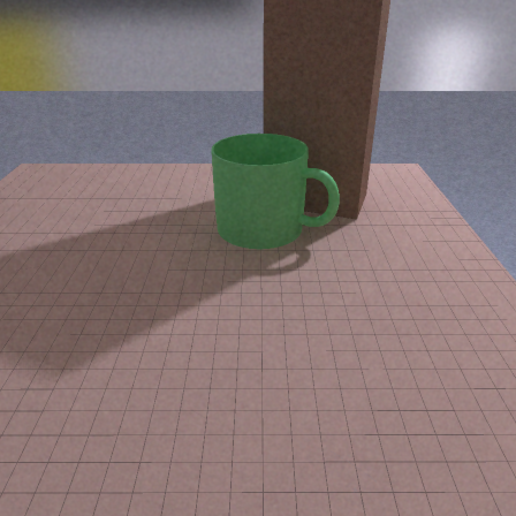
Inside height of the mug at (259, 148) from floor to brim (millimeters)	86
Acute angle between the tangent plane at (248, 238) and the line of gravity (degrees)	3
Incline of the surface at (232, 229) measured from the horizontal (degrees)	88
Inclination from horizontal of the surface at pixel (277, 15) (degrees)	90
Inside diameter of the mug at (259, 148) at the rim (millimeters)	92
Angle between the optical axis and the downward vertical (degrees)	57
